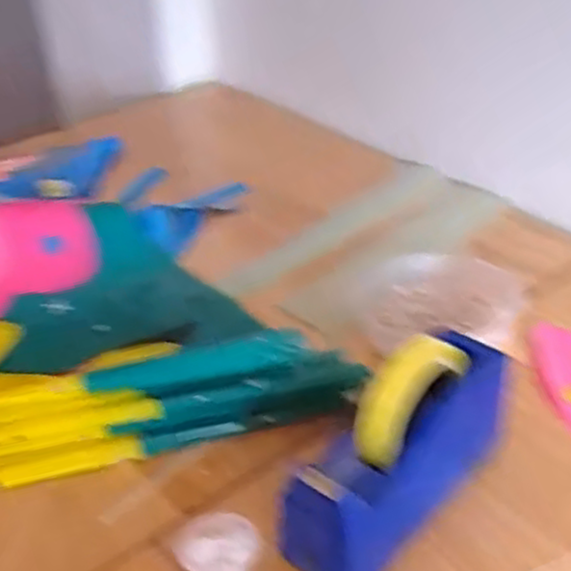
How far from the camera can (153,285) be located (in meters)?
0.858

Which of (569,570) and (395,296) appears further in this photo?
(395,296)

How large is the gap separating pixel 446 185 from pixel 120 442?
548mm

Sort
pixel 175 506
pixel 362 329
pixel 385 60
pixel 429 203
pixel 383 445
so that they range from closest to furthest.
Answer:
pixel 383 445, pixel 175 506, pixel 362 329, pixel 429 203, pixel 385 60

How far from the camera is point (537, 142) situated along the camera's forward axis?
1834 millimetres

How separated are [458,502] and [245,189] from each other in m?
0.582

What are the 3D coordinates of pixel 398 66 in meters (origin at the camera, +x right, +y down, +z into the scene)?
(0.245, -0.463, 1.681)

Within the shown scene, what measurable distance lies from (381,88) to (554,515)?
1.332 metres

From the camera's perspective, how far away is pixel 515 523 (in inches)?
21.53

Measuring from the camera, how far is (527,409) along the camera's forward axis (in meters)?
0.639

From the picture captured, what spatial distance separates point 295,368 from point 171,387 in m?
0.105

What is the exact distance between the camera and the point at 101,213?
0.910m

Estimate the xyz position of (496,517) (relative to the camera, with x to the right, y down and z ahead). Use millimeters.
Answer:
(158, 174, 550)

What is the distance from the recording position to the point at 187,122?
51.54 inches

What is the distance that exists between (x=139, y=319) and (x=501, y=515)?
42.9cm

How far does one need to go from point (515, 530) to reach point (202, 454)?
0.261 meters

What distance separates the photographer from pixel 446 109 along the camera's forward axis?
179.1 centimetres

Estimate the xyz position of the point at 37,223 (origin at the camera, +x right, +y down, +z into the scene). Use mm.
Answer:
(-268, -64, 864)

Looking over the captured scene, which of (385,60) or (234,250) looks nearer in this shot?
(234,250)

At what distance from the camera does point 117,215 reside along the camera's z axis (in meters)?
0.915

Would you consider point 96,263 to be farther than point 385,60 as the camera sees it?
No

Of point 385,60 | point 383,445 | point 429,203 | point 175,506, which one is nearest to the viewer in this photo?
point 383,445

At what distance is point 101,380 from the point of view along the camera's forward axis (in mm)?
651
